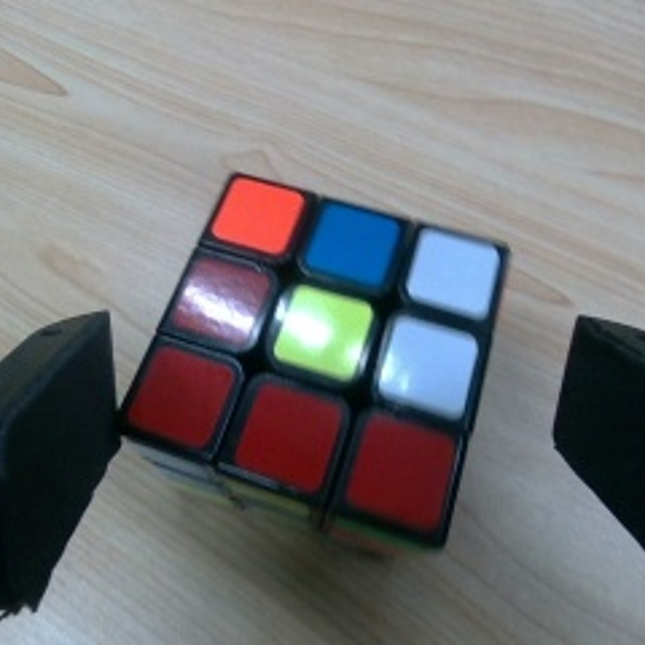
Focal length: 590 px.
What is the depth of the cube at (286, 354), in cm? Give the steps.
Real span ≈ 5.8 cm
Opposite edges: (162, 319), (475, 408)
Apparent span = √((475 - 162)² + (408 - 319)²) = 325 px
Depth = focal length × real span / apparent span = 590 × 5.8 / 325 = 10.5 cm
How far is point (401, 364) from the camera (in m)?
0.11
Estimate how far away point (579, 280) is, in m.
0.17
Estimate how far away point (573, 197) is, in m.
0.18
